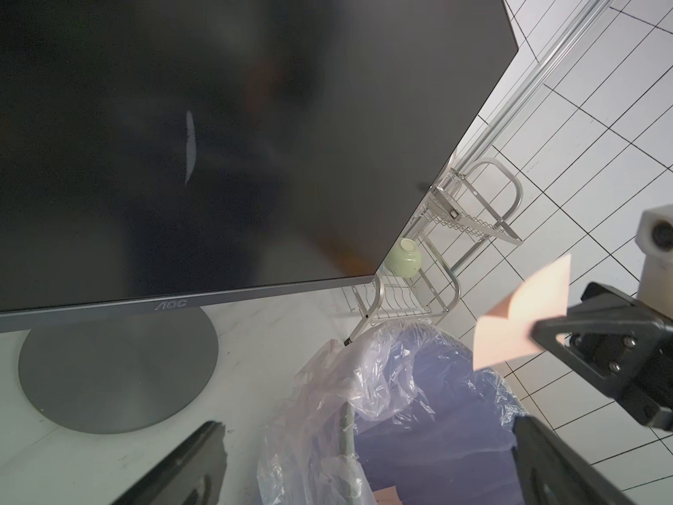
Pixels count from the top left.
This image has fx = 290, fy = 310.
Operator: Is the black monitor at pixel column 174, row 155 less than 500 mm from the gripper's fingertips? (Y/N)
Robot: Y
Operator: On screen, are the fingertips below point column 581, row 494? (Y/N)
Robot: N
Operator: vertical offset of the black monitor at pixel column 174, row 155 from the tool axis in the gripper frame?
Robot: up: 60 mm
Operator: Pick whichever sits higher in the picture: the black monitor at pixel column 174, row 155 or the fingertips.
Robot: the black monitor at pixel column 174, row 155
